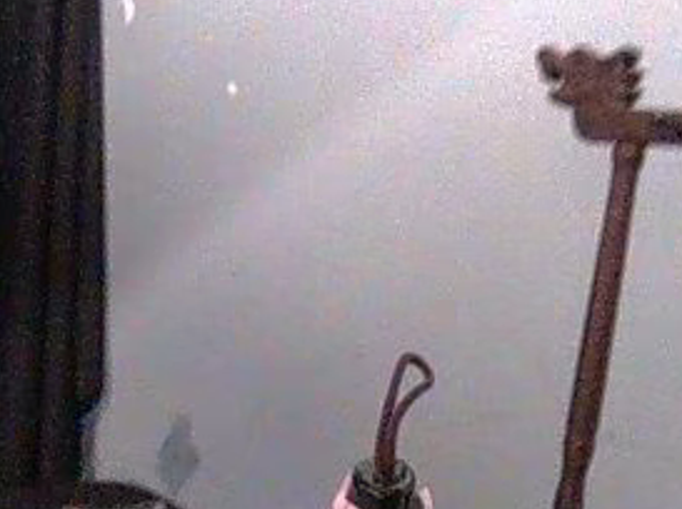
Tell me the distance from the viewpoint to the spot at pixel (33, 168). (Unit: millimeters) A rough figure will do. Digits only. Answer: 958
What depth does the camera see the spot at pixel (73, 280) at? (Unit: millimeters) A rough figure will do. Digits only. Answer: 982
Is the spot at pixel (236, 375) in front of the spot at pixel (443, 255), as seen from the camera? (yes/no) Answer: no
How far away from the viewer does the spot at pixel (136, 460) sit? (Unit: millimeters) A rough figure will do. Digits only. Answer: 947
What depth does the camera see the spot at pixel (171, 116) at? (Unit: millimeters) A rough figure will do. Digits only. Answer: 899
I want to know how far the spot at pixel (163, 278) is from the camera. (Unit: millimeters) A rough figure will do. Digits only. Answer: 911
